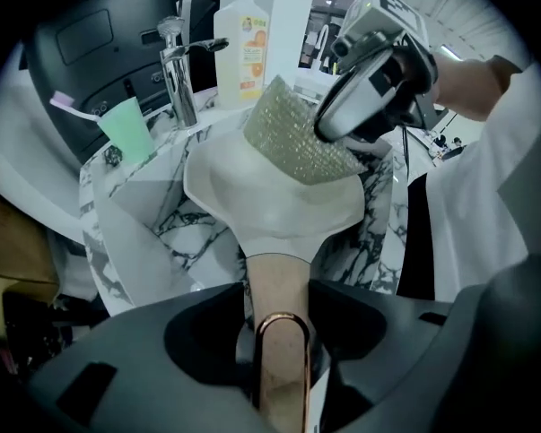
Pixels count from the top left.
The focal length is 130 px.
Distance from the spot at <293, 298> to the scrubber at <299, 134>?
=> ~13.0 cm.
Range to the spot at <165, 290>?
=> ~17.0 cm.
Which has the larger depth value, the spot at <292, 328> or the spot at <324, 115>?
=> The spot at <324, 115>.
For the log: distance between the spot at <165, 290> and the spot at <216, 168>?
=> ~24.8 cm.
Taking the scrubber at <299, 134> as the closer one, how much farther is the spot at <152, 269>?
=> ~7.4 cm.
